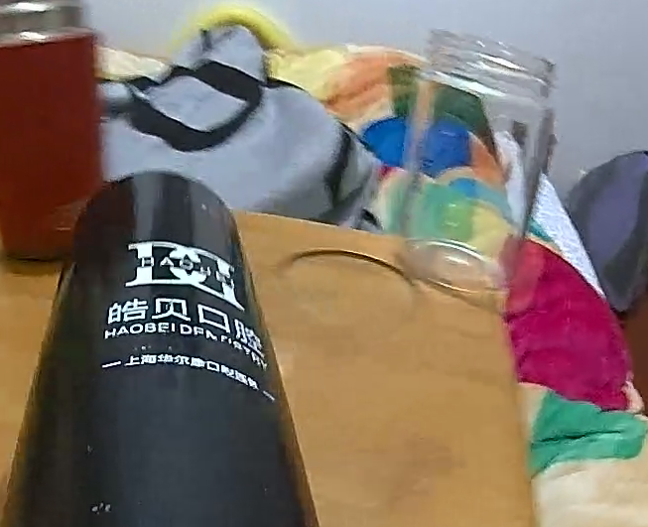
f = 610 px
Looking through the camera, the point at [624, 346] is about 505 millimeters away.
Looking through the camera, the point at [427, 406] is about 220 millimeters away.
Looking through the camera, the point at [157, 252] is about 147 millimeters away.
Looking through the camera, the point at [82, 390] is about 106 millimeters away.
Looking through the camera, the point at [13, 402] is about 181 millimeters away.
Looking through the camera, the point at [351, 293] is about 284 millimeters away.
